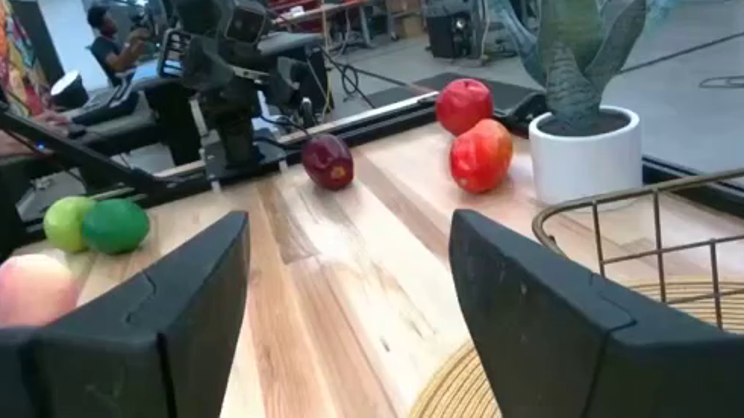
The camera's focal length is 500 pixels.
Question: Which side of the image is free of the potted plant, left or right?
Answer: Left

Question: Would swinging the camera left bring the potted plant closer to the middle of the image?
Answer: No

